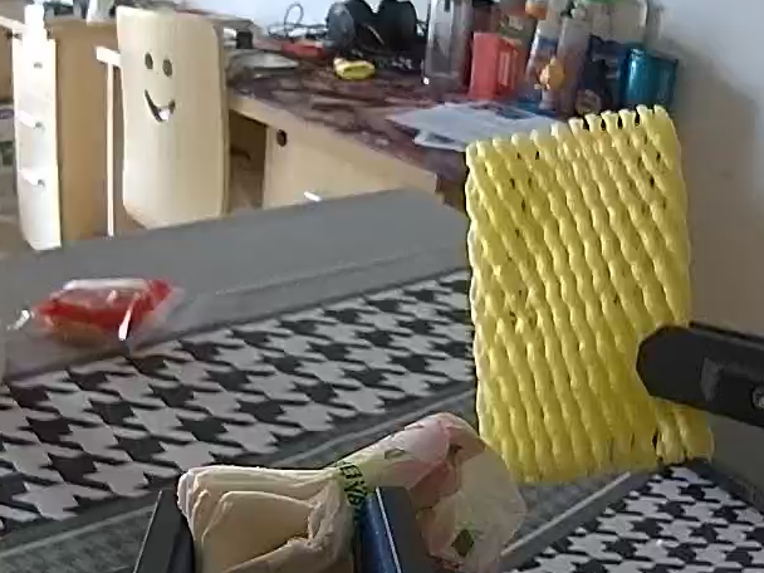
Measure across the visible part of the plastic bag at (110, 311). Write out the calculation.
Actual size ~ 8.4 cm
Edges: (29, 309), (166, 313)
Size in pixels = sqrt((166 - 29)**2 + (313 - 309)**2) = 137 px
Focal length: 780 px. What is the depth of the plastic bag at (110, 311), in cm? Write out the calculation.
Distance from the camera = focal length * actual size / size in pixels = 780 * 8.4 / 137 = 47.8 cm
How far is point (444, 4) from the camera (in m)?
1.221
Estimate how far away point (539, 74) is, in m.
1.202
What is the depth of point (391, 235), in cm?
64.7
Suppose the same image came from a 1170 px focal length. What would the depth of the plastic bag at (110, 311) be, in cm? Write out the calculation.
Distance from the camera = focal length * actual size / size in pixels = 1170 * 8.4 / 137 = 71.7 cm
